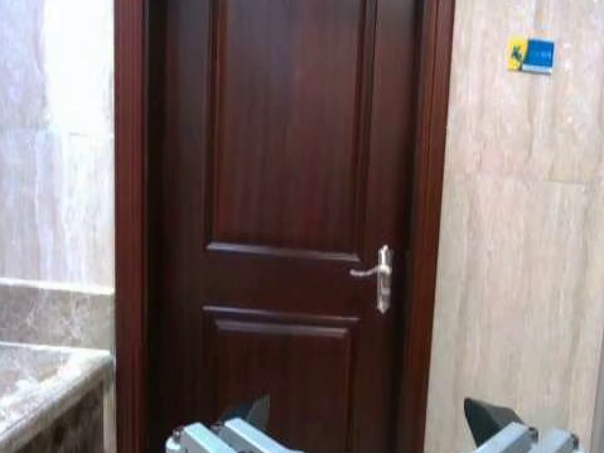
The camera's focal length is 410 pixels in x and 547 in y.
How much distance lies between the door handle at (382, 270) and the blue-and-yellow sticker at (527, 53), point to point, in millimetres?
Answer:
572 mm
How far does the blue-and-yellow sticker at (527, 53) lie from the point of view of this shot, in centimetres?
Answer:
106.6 cm
